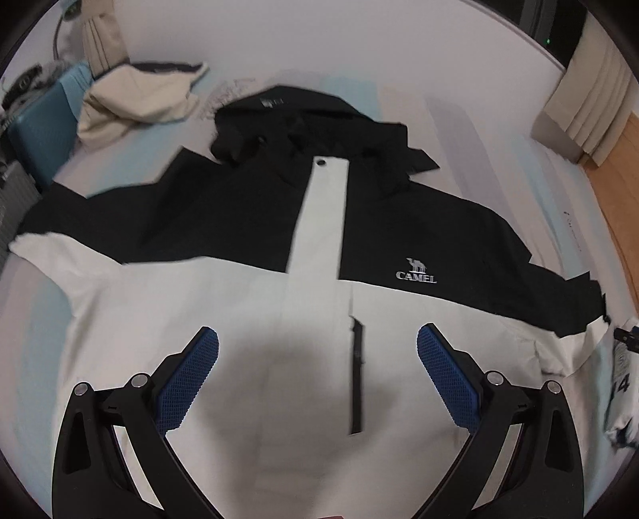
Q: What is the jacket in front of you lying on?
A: It is spread out on a bed with a pale striped sheet.
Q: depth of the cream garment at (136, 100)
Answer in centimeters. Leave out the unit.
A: 36.9
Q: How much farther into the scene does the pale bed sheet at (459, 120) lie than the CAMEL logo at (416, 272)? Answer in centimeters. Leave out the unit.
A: 23.9
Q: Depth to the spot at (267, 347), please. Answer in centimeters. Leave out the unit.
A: 21.1
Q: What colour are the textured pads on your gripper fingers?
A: The textured pads on my gripper fingers are dark blue.
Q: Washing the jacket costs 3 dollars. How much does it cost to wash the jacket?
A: 3 dollars
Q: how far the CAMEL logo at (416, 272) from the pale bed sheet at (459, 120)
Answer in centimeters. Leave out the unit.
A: 54.3
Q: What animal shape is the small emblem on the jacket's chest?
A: The emblem is in the shape of a camel.
